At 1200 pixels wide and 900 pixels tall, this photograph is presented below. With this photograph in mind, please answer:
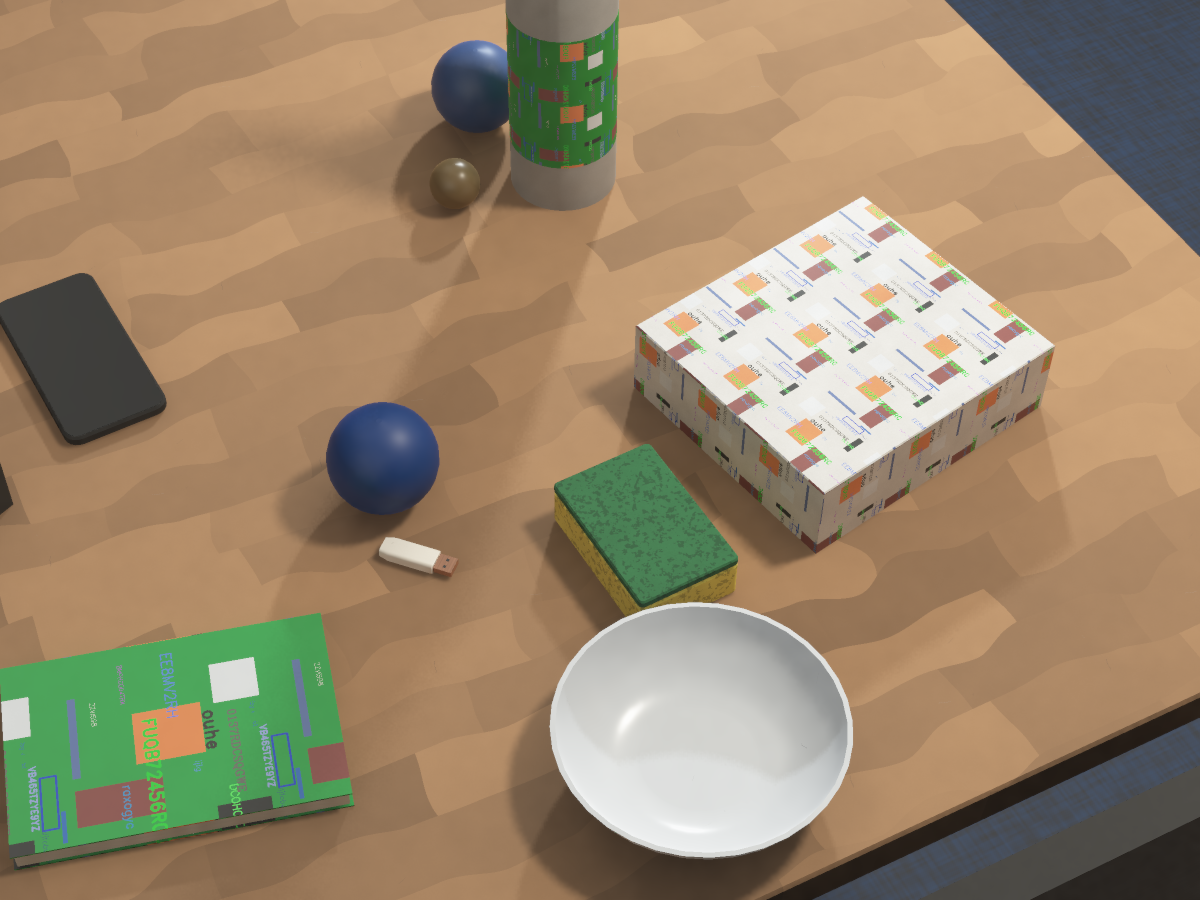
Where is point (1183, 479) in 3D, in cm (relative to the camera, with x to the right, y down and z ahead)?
(37.2, 1.9, 135.7)

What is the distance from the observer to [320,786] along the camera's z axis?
1.188m

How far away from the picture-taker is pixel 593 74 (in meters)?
1.432

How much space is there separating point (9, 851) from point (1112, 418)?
28.97 inches

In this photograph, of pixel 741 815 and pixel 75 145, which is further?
pixel 75 145

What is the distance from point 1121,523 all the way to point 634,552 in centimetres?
31.2

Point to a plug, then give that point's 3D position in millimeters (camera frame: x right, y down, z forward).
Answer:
(417, 557), at (-111, 66, 1300)

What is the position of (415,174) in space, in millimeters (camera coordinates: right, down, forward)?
(-133, -199, 1541)

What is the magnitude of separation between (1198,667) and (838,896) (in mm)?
917

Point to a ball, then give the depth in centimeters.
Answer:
[454, 183], 149.0 centimeters

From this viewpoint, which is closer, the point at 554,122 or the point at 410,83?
the point at 554,122

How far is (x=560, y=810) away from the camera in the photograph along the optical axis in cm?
119.4

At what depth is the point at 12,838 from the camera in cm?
116.4

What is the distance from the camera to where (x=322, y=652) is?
4.092 ft

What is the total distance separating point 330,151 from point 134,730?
516 millimetres

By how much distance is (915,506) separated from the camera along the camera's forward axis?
134.1 centimetres

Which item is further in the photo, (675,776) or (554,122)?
(554,122)

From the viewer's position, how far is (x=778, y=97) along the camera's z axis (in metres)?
1.600

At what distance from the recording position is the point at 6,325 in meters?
1.427
